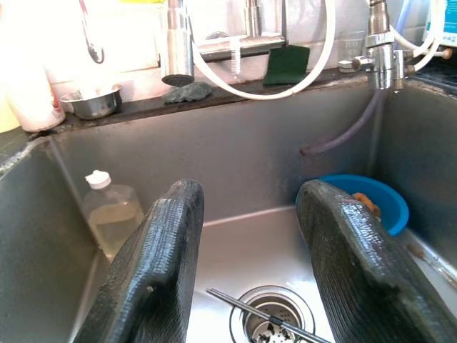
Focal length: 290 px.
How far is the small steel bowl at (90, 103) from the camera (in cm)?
39.6
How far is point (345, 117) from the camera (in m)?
0.464
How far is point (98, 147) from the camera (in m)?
0.416
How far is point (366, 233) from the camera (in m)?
0.063
